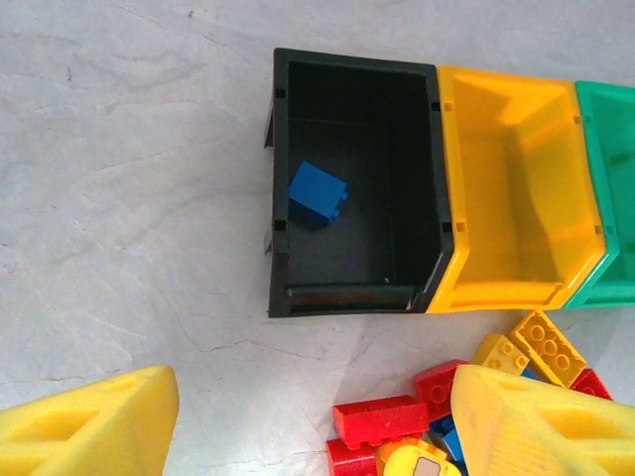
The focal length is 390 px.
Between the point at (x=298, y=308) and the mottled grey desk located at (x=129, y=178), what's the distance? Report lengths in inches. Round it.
7 in
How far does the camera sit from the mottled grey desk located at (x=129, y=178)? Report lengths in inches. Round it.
12 in
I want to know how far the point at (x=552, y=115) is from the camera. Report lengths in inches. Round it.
13 in
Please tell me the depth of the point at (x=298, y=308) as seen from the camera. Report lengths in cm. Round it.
28 cm
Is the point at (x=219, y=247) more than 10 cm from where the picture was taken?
Yes
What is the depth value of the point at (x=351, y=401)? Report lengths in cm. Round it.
30 cm
